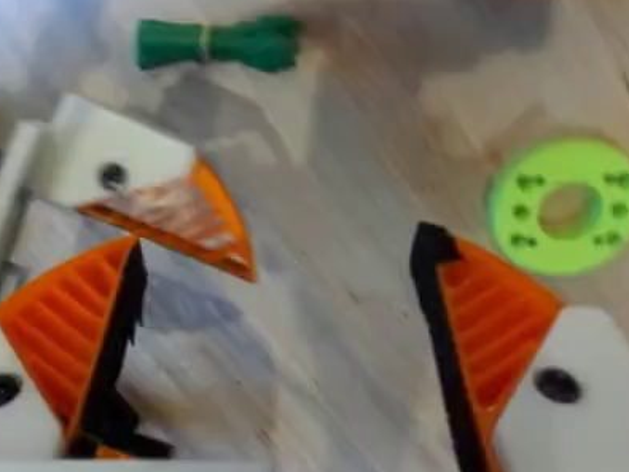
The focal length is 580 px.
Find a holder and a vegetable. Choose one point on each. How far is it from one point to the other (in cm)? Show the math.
Holder: pixel (518, 217), depth ≈ 37.1 cm
Vegetable: pixel (217, 42), depth ≈ 34.2 cm
Offset in the image plane ≈ 21.5 cm
Depth offset = 37.1 - 34.2 = 2.9 cm
Total distance = sqrt(offset in the image plane^2 + depth offset^2) = sqrt(21.5^2 + 2.9^2) = 21.7 cm
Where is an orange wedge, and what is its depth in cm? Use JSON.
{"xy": [193, 224], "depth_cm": 23.1}
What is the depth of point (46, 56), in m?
0.379
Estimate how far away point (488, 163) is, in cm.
37.5
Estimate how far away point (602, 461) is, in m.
0.101
